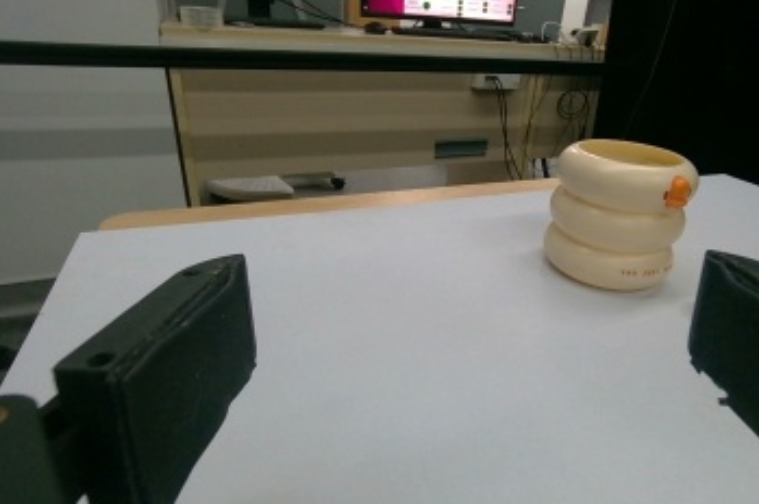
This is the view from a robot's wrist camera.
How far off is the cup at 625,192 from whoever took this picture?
About 329 mm.

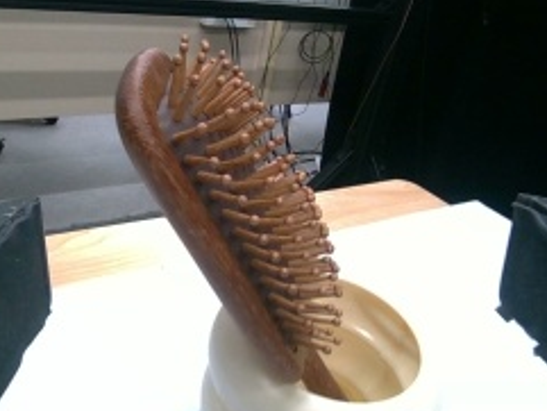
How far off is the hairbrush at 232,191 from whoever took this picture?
About 145 mm.

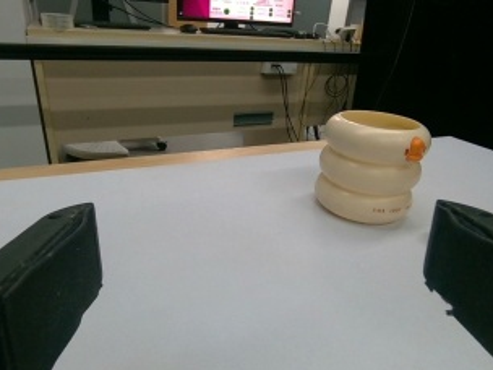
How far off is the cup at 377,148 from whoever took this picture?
About 324 mm.

